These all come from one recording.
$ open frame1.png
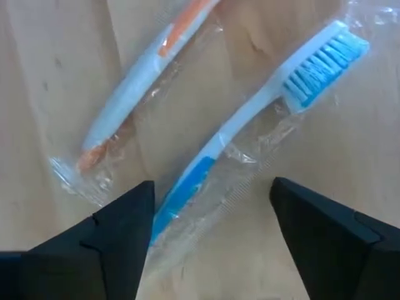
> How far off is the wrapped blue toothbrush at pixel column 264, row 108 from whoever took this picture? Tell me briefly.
Depth: 92 millimeters.
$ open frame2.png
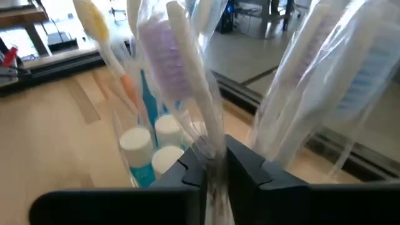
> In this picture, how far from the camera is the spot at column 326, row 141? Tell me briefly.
About 251 millimeters from the camera.
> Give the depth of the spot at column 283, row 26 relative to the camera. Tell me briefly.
3149 millimeters or so.
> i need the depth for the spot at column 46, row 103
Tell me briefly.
I'd estimate 344 millimeters.
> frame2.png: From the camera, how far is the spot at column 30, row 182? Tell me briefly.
I'd estimate 223 millimeters.
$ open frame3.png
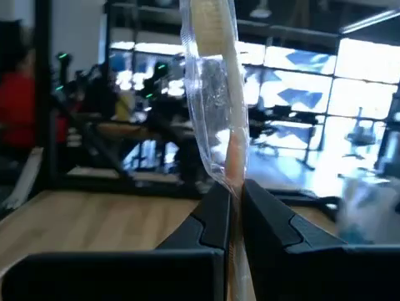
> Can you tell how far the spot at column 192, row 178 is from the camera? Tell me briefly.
It's about 722 millimeters away.
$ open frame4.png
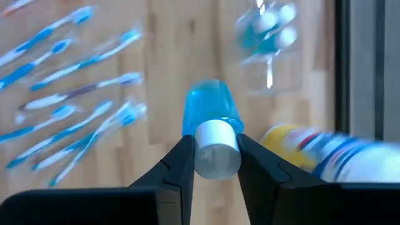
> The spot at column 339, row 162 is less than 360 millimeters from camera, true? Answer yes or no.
yes
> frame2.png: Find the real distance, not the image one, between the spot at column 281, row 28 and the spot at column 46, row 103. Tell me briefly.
Looks like 3421 millimeters.
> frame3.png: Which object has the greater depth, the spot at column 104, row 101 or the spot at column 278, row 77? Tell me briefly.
Farther: the spot at column 278, row 77
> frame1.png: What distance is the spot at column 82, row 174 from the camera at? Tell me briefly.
It's roughly 104 millimeters from the lens.
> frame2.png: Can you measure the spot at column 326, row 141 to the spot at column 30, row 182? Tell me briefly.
roughly 350 millimeters
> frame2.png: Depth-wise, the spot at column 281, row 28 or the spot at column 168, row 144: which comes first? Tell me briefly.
The spot at column 168, row 144 is closer to the camera.
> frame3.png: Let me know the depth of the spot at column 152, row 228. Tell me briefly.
Its depth is about 555 millimeters.
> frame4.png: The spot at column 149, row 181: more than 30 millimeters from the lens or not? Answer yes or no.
yes
